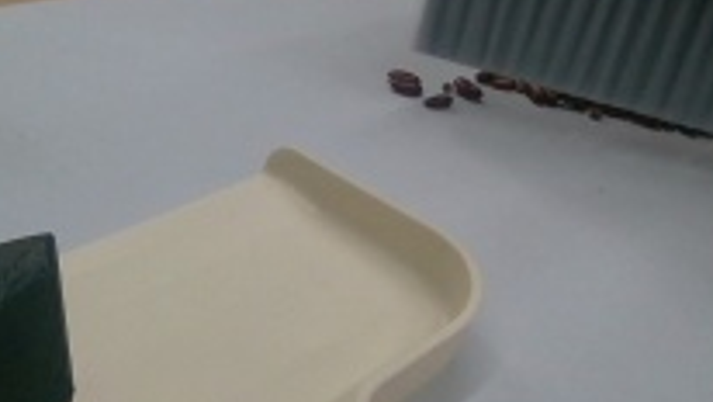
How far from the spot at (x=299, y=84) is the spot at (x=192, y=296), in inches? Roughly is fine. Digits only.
6

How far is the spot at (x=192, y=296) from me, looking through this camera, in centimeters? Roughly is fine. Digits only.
21

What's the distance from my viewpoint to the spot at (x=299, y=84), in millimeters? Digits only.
343

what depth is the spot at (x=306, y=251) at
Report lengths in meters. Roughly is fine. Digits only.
0.23

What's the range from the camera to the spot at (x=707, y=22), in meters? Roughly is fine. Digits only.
0.29

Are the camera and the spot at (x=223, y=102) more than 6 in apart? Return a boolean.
True

